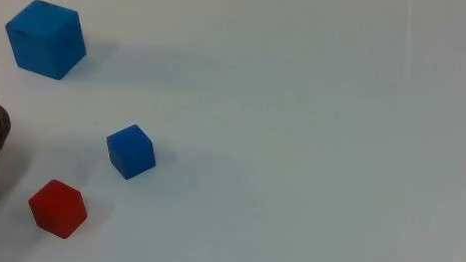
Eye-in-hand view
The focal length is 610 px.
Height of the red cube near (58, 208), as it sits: 0.029 metres
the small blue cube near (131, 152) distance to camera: 0.504 metres
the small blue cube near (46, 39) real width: 0.076 metres
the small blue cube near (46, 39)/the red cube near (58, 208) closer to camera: The red cube
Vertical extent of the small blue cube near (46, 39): 0.050 metres
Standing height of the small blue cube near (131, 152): 0.030 metres
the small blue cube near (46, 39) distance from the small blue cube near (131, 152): 0.154 metres
